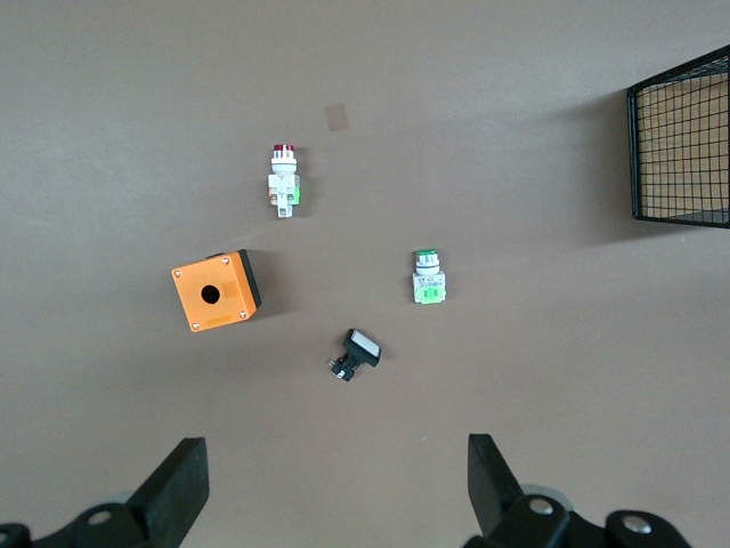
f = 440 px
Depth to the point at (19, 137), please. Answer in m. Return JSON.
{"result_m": 0.53}
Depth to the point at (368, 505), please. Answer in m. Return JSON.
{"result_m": 0.63}
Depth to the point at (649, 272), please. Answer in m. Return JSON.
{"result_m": 0.56}
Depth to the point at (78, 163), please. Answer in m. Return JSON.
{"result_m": 0.54}
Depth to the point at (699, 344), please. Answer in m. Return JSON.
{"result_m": 0.58}
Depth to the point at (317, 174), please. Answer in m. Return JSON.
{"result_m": 0.54}
